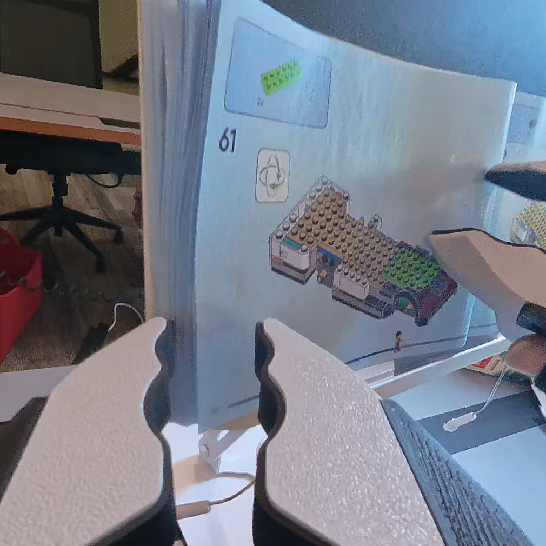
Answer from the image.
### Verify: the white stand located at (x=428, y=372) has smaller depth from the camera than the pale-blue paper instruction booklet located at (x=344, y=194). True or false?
false

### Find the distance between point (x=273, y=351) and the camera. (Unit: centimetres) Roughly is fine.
approximately 11 centimetres

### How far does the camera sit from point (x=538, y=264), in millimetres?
approximately 188 millimetres

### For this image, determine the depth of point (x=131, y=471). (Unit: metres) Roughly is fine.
approximately 0.07 metres

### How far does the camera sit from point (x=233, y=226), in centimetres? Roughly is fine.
approximately 14 centimetres

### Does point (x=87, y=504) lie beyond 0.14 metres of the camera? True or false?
false

